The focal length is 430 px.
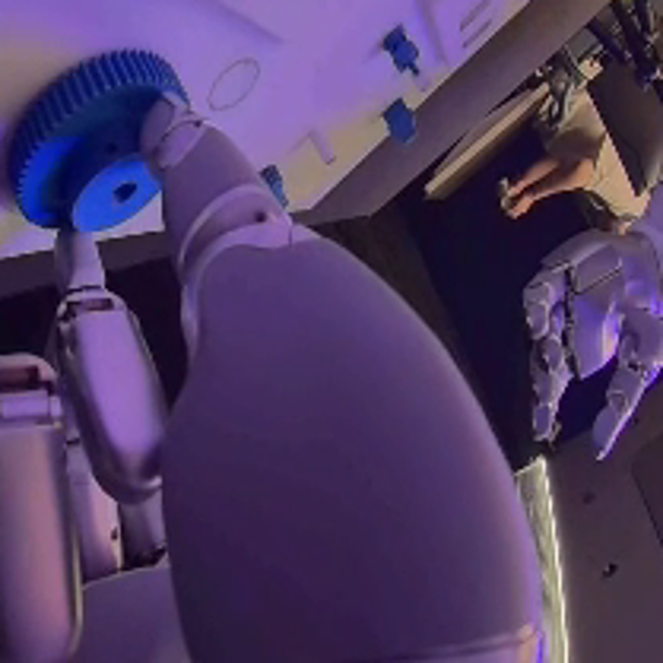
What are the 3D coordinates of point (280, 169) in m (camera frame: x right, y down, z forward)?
(-0.029, -0.081, 0.259)

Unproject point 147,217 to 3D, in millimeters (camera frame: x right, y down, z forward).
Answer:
(-86, -45, 188)

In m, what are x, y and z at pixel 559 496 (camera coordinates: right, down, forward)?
(1.385, 0.755, 2.381)

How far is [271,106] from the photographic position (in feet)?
0.601

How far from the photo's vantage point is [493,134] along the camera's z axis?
1.555 metres

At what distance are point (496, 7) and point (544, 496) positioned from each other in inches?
106.48

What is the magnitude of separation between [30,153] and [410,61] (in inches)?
7.25

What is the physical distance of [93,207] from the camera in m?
0.111

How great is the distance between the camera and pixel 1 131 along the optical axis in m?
0.084

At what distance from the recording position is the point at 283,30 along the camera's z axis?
13.3 cm

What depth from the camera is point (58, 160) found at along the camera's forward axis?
0.094 meters

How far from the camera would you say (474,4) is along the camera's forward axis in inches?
8.49

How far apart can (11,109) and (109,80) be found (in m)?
0.027

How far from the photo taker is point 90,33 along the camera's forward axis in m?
0.083

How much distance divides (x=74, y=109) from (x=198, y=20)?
4.4 centimetres

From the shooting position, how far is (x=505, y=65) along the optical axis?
45.3 cm
